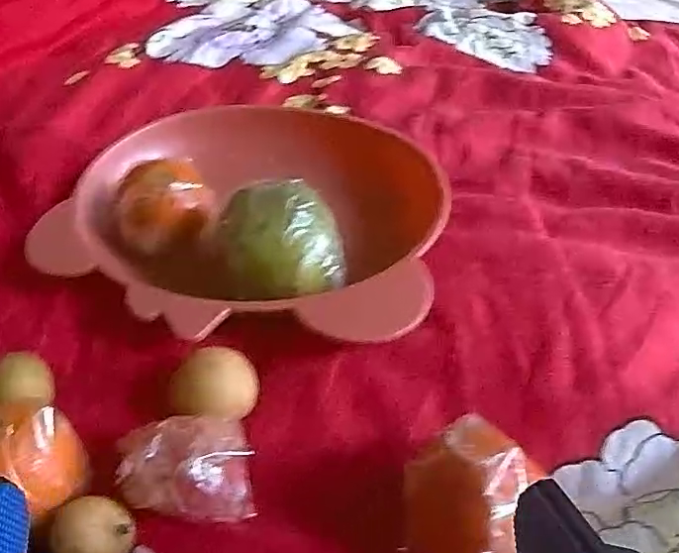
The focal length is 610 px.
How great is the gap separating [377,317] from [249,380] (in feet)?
0.15

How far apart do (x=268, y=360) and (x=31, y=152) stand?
0.18m

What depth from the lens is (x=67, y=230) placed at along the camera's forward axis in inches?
8.85

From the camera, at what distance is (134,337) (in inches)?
8.03

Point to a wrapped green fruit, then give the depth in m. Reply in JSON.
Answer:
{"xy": [283, 240], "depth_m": 0.199}

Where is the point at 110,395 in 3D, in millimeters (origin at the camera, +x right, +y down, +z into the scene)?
(-75, 39, 187)

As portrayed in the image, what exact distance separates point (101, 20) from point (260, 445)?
43.4 cm

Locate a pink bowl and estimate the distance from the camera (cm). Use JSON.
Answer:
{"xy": [377, 180], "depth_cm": 26.5}

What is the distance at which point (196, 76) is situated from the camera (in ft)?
1.16

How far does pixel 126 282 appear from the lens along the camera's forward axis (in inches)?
7.93

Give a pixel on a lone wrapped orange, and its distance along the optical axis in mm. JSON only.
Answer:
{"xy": [461, 507], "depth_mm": 137}

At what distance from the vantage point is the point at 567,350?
0.628 ft

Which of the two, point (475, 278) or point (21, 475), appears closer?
point (21, 475)

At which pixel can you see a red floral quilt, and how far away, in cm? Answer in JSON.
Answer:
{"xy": [625, 279], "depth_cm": 21.2}

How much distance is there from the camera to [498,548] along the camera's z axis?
13.2cm

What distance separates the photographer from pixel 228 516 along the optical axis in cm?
15.5

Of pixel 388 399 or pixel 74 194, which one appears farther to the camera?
pixel 74 194

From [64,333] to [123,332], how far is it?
0.076 ft

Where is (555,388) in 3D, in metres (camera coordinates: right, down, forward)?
(0.069, 0.034, 0.182)

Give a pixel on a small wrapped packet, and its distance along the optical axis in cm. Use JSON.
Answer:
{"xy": [191, 480], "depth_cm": 15.1}

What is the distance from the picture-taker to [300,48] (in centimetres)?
39.1

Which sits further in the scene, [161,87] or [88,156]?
[161,87]
